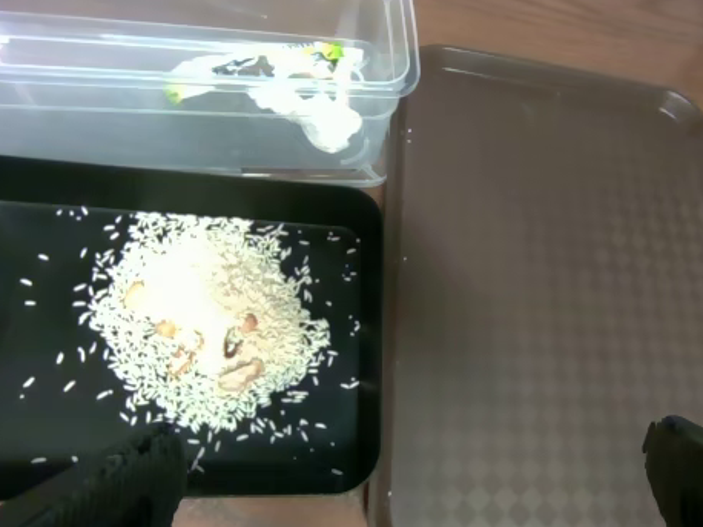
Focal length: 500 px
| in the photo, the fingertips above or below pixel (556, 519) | Above. |
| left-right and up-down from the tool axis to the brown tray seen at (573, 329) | Right by 118 millimeters and down by 128 millimeters. |
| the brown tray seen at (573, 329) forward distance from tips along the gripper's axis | 238 millimeters. |
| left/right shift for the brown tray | Right by 118 millimeters. |
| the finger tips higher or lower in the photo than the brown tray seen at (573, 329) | Lower. |
